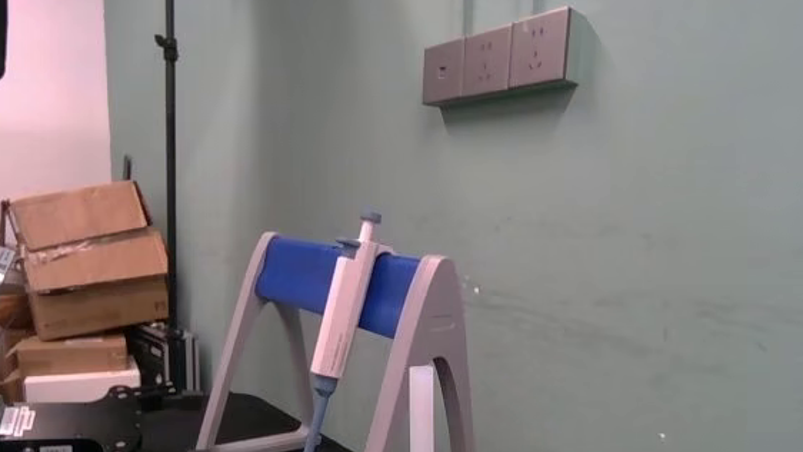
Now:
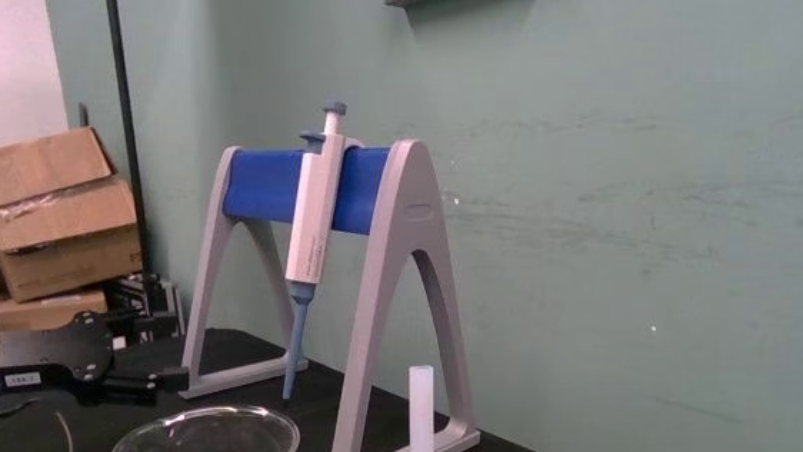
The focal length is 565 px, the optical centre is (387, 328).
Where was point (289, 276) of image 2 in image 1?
[314, 369]
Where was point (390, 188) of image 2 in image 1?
[417, 300]
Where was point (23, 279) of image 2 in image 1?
[51, 319]
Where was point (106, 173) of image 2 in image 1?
[142, 225]
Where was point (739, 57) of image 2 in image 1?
[751, 190]
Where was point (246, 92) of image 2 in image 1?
[284, 165]
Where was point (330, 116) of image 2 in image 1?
[366, 224]
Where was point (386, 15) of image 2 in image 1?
[422, 113]
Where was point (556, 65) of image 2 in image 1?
[579, 176]
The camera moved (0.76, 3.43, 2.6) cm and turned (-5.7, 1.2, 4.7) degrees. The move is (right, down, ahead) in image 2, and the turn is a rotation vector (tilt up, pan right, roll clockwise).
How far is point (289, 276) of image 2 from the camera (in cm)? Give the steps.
In image 1: (314, 369)
Lens distortion: small
Corrected for the turn = (314, 369) rotated by (5.7, -1.2, -4.7) degrees = (303, 319)
Shift in y = 319 - 276 = 43 px
Pixels from centre = 319 - 328 = -9 px
Depth = (focal length * move down - pixels from centre * move ahead) / shift = (565 * 3.43 - (-9) * 2.6) / 43 = (1937.95 - (-23.4)) / 43 = 1961.35 / 43 = 45.6 cm
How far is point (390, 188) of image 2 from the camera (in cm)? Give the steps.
In image 1: (417, 300)
Lens distortion: small
Corrected for the turn = (417, 300) rotated by (5.7, -1.2, -4.7) degrees = (401, 241)
Shift in y = 241 - 188 = 53 px
Pixels from centre = 241 - 328 = -87 px
Depth = (focal length * move down - pixels from centre * move ahead) / shift = (565 * 3.43 - (-87) * 2.6) / 53 = (1937.95 - (-226.2)) / 53 = 2164.15 / 53 = 40.8 cm
